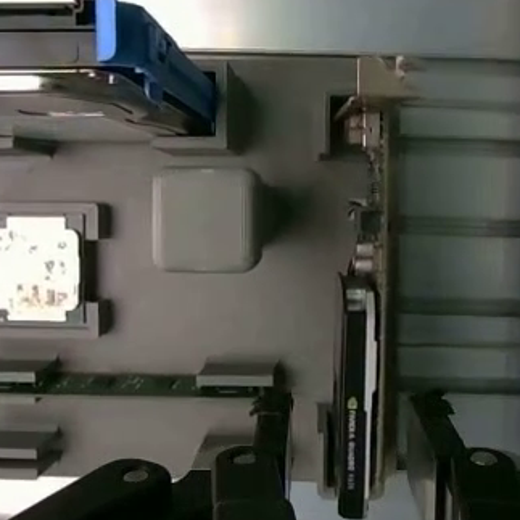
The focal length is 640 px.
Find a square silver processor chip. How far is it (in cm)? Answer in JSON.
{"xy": [33, 251], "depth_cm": 29.9}
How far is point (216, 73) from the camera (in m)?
0.272
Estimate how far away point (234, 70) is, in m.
0.310
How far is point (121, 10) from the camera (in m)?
0.153
